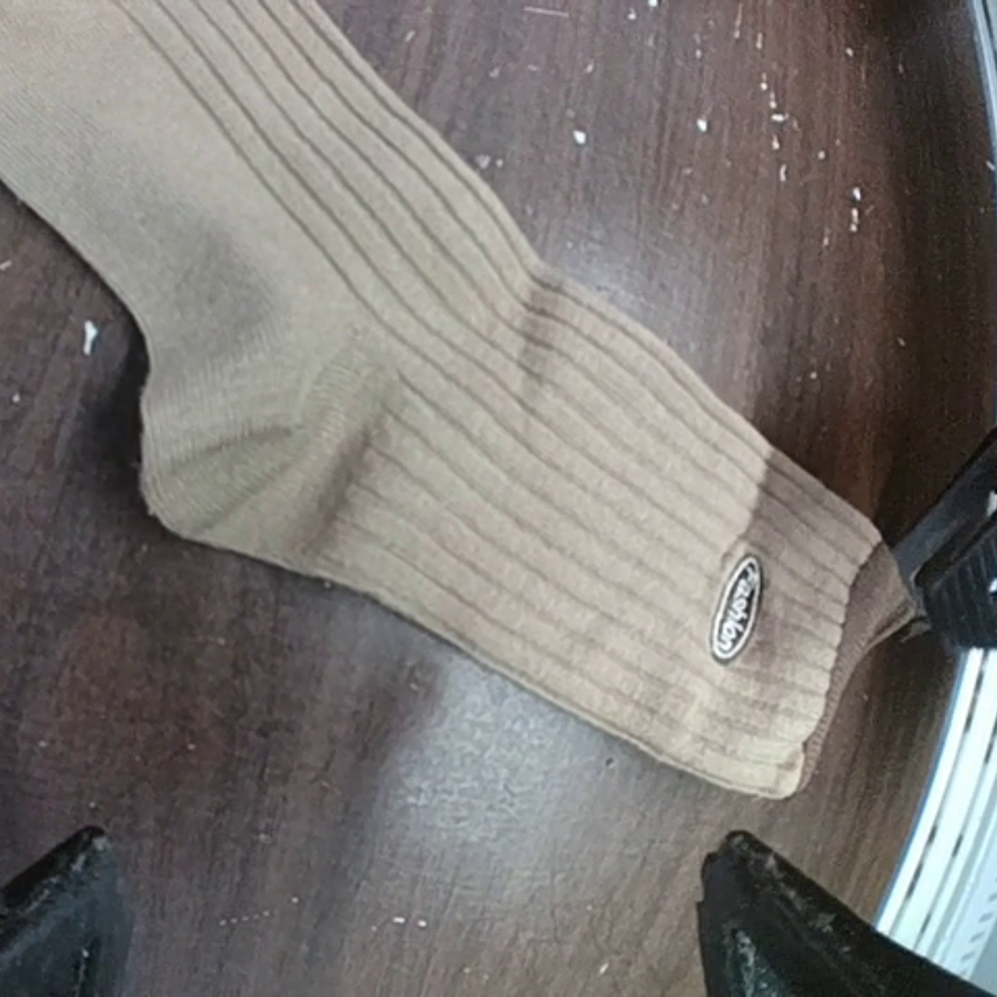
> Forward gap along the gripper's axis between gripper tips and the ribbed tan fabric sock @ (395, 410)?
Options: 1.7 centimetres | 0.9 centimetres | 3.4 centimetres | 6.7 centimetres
6.7 centimetres
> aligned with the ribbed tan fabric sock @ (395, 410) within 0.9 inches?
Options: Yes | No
No
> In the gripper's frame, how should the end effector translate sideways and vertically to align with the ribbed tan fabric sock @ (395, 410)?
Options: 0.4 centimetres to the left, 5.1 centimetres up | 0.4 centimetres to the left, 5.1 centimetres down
0.4 centimetres to the left, 5.1 centimetres up
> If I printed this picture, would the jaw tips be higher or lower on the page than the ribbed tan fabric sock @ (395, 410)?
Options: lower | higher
lower
